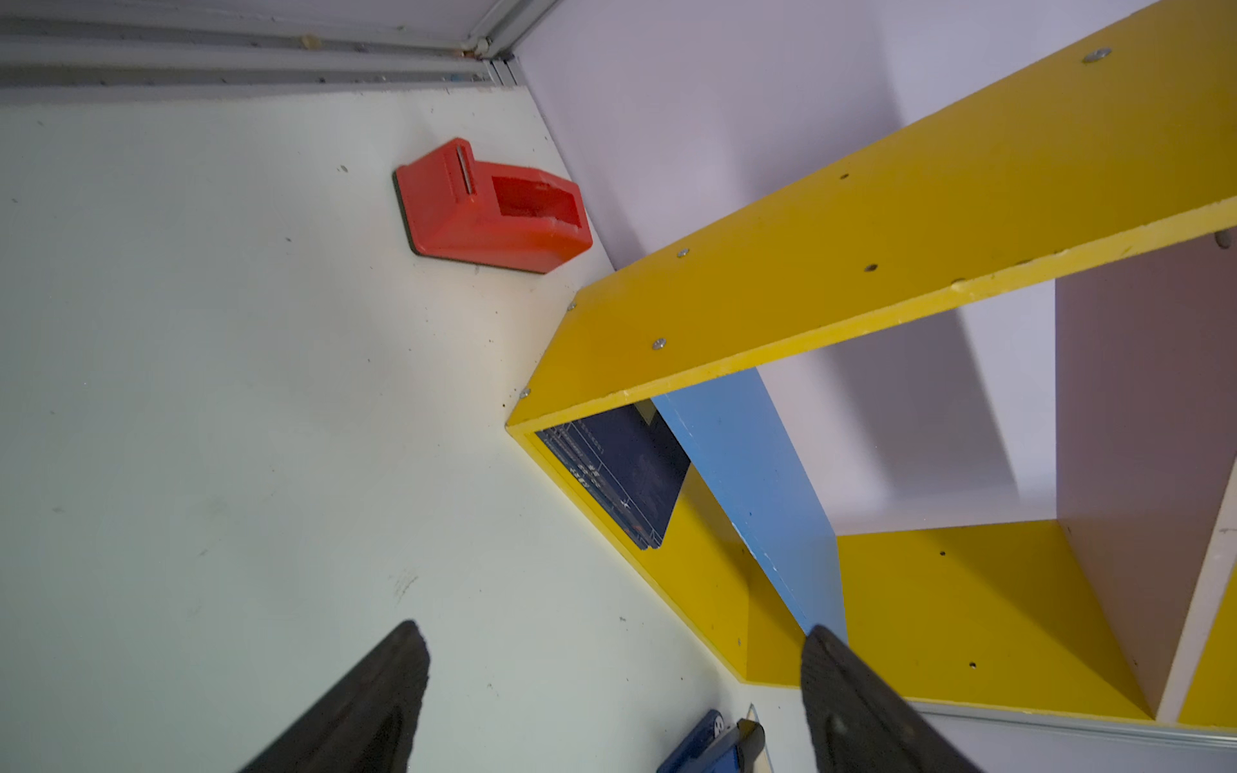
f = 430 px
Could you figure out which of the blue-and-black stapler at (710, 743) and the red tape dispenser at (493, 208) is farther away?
blue-and-black stapler
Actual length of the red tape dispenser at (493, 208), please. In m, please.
0.158
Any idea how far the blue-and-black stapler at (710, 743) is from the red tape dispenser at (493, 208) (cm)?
56.8
